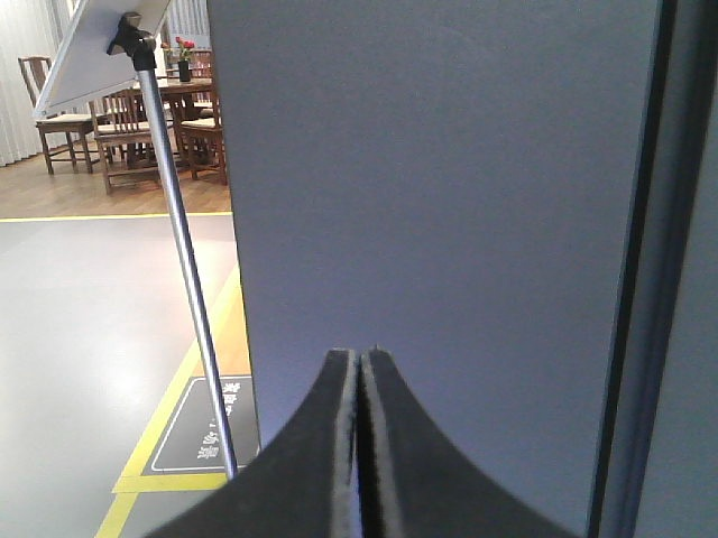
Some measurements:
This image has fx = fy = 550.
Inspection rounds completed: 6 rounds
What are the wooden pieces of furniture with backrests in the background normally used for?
Sitting on
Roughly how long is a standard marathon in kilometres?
About 42 kilometres
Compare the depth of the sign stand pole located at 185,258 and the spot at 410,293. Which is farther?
The sign stand pole located at 185,258
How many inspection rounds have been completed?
6 inspection rounds have been completed.
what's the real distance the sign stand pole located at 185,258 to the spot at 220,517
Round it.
88 centimetres
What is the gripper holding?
Nothing that can be seen
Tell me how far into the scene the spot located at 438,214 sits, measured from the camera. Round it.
53 centimetres
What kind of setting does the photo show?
It shows an indoor space with a smooth grey floor, yellow floor lines and a wooden-floored dining area behind.
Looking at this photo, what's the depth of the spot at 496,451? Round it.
63 centimetres
